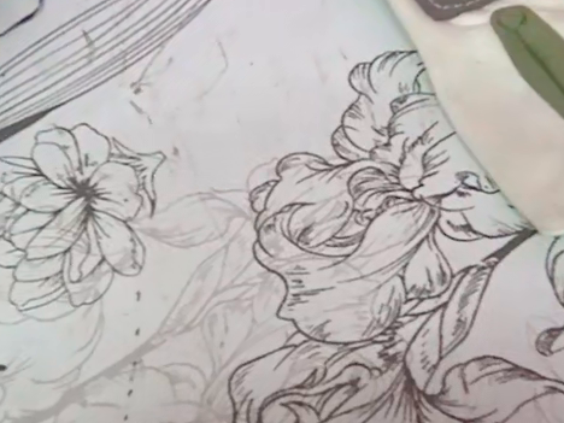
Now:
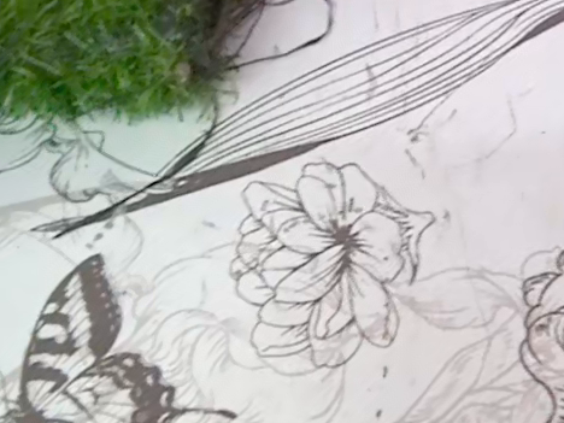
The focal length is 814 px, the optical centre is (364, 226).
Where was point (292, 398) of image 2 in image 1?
[56, 338]
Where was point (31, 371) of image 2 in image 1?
out of view
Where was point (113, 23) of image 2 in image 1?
out of view
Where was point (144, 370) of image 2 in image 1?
out of view
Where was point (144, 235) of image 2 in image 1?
out of view
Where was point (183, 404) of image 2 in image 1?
out of view
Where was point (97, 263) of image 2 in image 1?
out of view
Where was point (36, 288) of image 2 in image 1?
out of view
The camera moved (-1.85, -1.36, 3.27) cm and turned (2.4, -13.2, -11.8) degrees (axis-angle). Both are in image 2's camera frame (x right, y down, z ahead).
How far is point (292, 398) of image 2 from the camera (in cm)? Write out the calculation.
Same point in image 1: (56, 338)
Lens distortion: small, but non-square pixels can throw off triangulation
Depth by eye: about 19.7 cm
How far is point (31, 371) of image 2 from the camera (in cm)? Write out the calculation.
Same point in image 1: out of view, so can't triangulate
Depth by eye: about 20.7 cm
